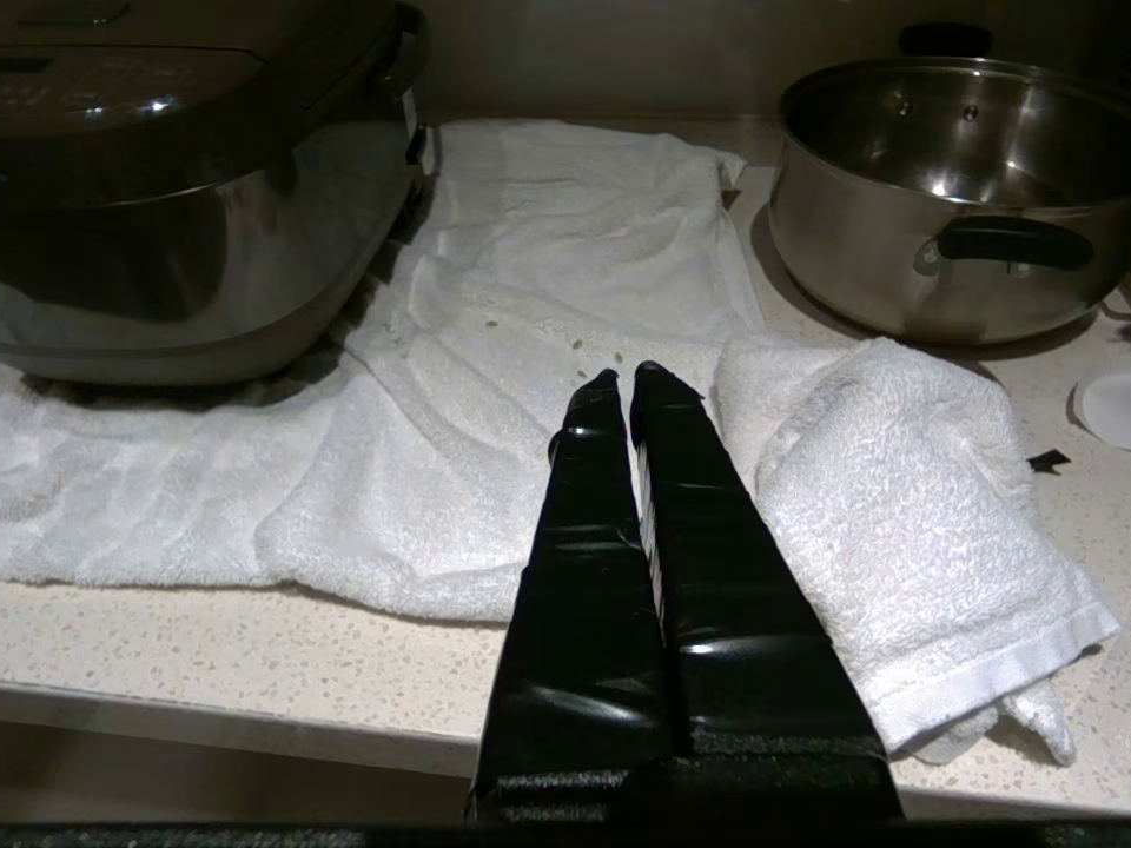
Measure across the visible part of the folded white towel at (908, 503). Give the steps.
Real size: about 20.4 cm
Opposite edges: (829, 351), (1025, 727)
Apparent size = sqrt((1025 - 829)^2 + (727 - 351)^2) = 424 px
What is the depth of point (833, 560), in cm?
31.0
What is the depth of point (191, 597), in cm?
37.8
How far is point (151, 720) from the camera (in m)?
0.350
